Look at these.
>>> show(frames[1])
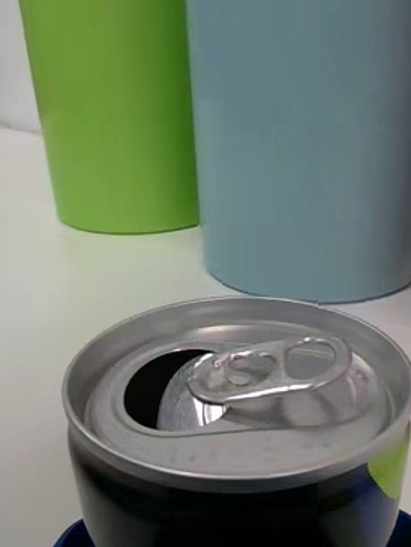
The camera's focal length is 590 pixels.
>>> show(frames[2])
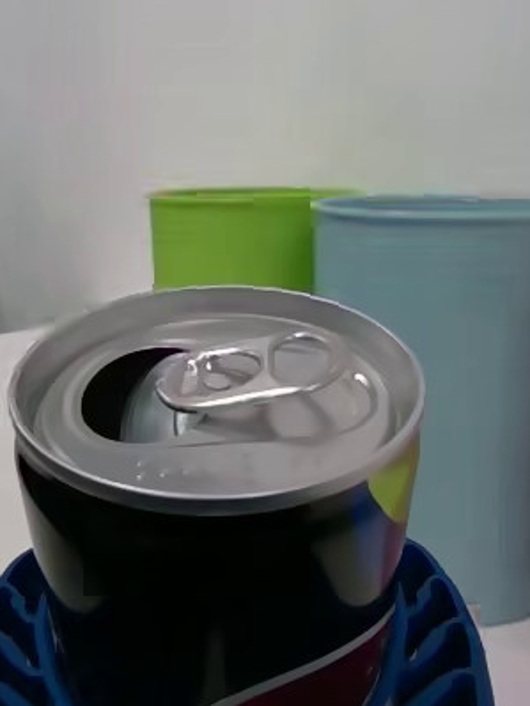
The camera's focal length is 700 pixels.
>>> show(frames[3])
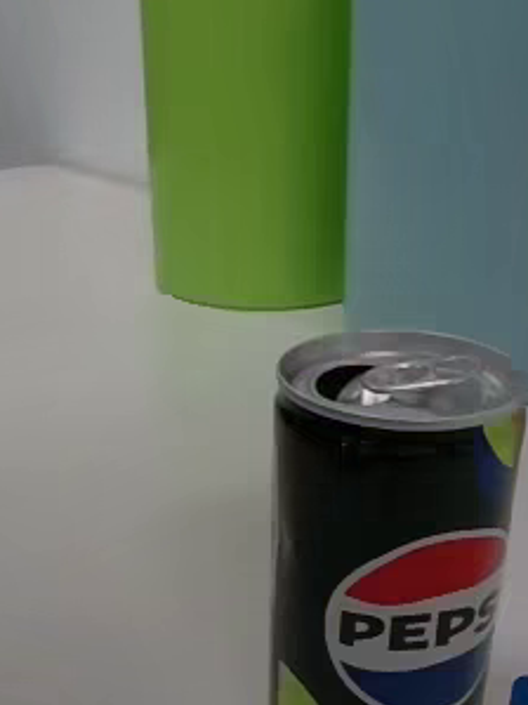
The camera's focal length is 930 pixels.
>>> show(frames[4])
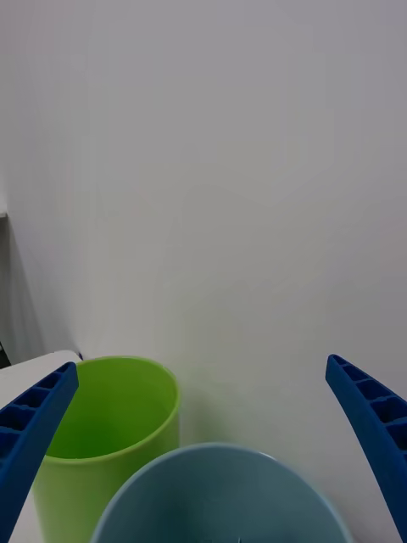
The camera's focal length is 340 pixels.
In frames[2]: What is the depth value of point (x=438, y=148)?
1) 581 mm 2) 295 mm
1
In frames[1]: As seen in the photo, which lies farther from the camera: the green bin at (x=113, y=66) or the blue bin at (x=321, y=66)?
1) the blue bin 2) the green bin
2
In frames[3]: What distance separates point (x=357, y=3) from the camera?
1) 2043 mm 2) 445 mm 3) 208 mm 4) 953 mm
2
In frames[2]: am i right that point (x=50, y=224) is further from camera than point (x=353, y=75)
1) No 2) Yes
2
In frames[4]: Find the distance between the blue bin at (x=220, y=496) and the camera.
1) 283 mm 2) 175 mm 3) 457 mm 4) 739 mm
1
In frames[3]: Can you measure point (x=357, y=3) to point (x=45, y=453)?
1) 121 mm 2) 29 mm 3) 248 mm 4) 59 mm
3
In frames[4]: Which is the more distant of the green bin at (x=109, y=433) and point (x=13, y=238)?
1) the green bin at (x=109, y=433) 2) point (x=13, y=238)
2
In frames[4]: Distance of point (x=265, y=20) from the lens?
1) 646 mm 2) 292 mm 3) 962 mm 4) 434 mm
2
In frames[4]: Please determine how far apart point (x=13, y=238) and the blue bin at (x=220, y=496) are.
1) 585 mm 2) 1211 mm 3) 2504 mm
2
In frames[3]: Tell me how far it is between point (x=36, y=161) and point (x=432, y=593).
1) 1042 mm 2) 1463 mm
1
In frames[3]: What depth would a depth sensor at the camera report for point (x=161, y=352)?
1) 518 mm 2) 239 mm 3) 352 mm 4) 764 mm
1
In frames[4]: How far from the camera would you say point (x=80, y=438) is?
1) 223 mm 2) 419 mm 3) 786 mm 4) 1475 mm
2
